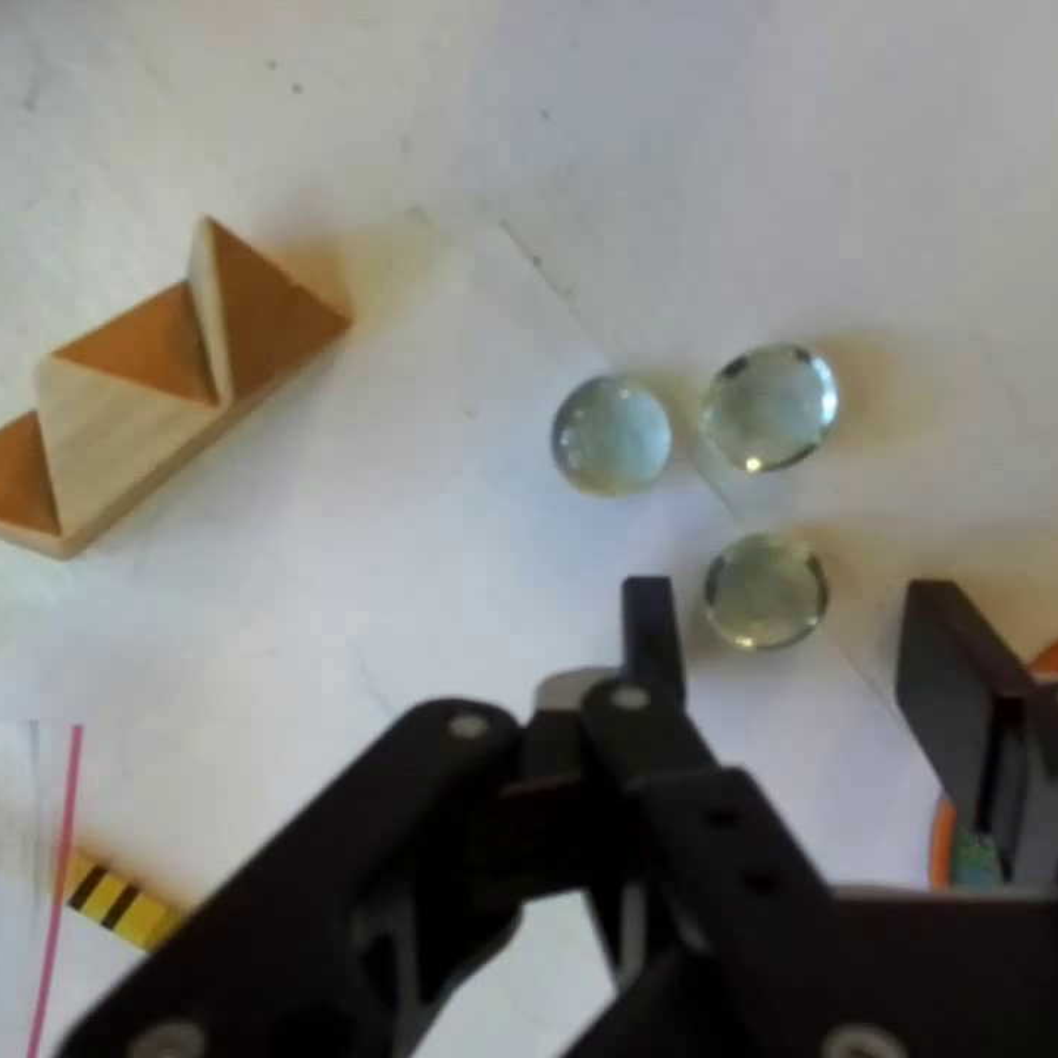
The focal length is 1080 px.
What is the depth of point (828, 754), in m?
0.179
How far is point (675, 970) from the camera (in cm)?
8.6
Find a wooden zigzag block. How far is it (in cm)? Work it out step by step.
Location: (152, 384)
Opposite edges: (69, 346), (176, 469)
Apparent size = √((176 - 69)² + (469 - 346)²) = 163 px
True size ≈ 2.1 cm
Distance from the camera = focal length · true size / apparent size = 1080 · 2.1 / 163 = 13.9 cm
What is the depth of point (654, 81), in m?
0.150
